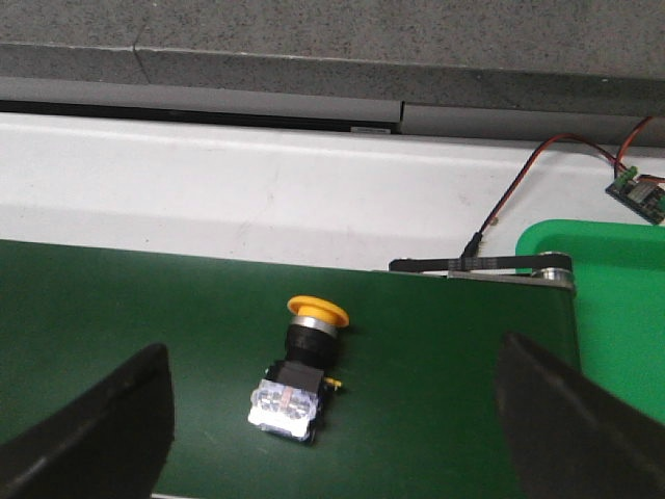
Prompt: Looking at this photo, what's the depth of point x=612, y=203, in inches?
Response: 17.0

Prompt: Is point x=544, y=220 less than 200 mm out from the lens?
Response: no

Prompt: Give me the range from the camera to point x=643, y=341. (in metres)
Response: 0.367

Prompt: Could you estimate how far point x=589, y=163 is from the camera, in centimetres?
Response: 45.5

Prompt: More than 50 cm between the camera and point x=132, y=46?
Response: no

